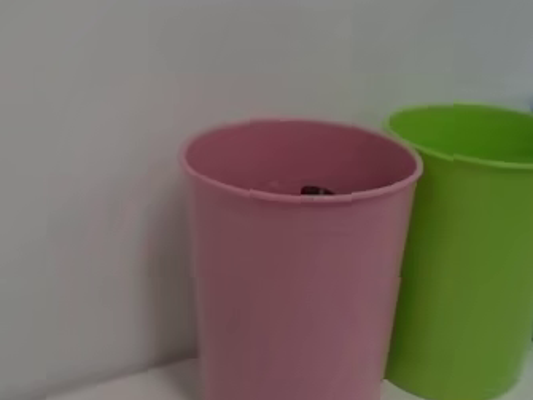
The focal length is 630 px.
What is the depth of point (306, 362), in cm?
43.2
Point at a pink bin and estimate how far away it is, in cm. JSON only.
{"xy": [295, 321], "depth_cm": 41.3}
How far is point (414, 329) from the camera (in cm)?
53.0
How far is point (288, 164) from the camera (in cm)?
50.8
